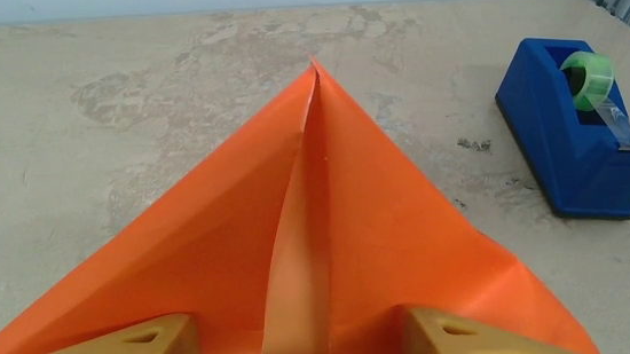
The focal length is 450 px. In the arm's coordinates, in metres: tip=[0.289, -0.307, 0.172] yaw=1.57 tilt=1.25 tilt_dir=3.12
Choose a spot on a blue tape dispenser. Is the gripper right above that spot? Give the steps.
Blue tape dispenser: pixel (575, 131)
Where the gripper would land: (294, 343)
Gap right in the image ≈ 0.213 m
Gap up in the image ≈ 0.209 m
Image right, in the arm's axes = (cos(yaw), sin(yaw)) = (cos(1.57), sin(1.57)) = (0.001, 1.000)
Image up, in the arm's axes = (-sin(yaw), cos(yaw)) = (-1.000, 0.001)
Move = gap right * image right + gap up * image up = 0.213 * (0.001, 1.000) + 0.209 * (-1.000, 0.001) = (-0.209, 0.213) m
Goal = tip + move = (0.289, -0.307) + (-0.209, 0.213) = (0.080, -0.094) m
Distance to move = sqrt((-0.209)^2 + 0.213^2) = 0.298 m
Lined up (within 0.02 m)? 0.298 >= 0.02, so no
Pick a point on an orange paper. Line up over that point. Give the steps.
Orange paper: pixel (390, 228)
Where the gripper would land: (294, 343)
Gap right in the image ≈ 0.017 m
Gap up in the image ≈ 0.012 m
Image right, in the arm's axes = (cos(yaw), sin(yaw)) = (cos(1.57), sin(1.57)) = (0.001, 1.000)
Image up, in the arm's axes = (-sin(yaw), cos(yaw)) = (-1.000, 0.001)
Move = gap right * image right + gap up * image up = 0.017 * (0.001, 1.000) + 0.012 * (-1.000, 0.001) = (-0.012, 0.017) m
Goal = tip + move = (0.289, -0.307) + (-0.012, 0.017) = (0.277, -0.290) m
Distance to move = sqrt((-0.012)^2 + 0.017^2) = 0.021 m
Lined up already (within 0.02 m)? 0.021 >= 0.02, so no
